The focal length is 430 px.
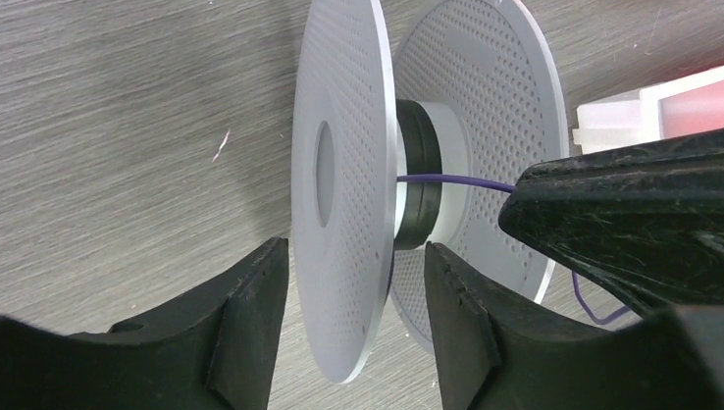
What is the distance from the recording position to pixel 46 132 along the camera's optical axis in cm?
26.3

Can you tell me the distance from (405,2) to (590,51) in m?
0.181

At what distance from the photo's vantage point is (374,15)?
0.129m

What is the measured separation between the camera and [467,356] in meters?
0.089

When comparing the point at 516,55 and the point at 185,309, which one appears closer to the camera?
the point at 185,309

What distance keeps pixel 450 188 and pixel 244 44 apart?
18.7cm

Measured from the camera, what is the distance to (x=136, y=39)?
0.886ft

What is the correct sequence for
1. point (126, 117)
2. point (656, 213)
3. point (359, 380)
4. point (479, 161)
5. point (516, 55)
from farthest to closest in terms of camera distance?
point (359, 380) > point (126, 117) > point (479, 161) > point (516, 55) > point (656, 213)

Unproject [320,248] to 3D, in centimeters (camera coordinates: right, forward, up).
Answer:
(-1.9, 19.1, -1.9)

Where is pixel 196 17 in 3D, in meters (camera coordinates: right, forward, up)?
(-0.110, 0.278, 0.125)

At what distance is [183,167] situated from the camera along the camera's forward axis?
0.953ft

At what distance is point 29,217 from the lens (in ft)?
0.878

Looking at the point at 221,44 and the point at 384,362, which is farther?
the point at 384,362

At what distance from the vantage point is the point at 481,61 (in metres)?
0.180

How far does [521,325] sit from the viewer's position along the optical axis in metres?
0.075

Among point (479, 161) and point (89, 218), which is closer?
point (479, 161)

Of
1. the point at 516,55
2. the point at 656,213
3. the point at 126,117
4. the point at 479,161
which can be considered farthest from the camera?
the point at 126,117

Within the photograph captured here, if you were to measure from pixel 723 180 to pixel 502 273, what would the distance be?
10.1 cm

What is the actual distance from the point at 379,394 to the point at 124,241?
23.6cm

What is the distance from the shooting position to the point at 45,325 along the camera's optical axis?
0.280 meters

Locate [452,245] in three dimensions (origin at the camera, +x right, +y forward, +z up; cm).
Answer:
(4.3, 20.0, -1.9)

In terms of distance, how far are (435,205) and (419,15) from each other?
111mm

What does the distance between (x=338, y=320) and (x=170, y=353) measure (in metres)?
0.107
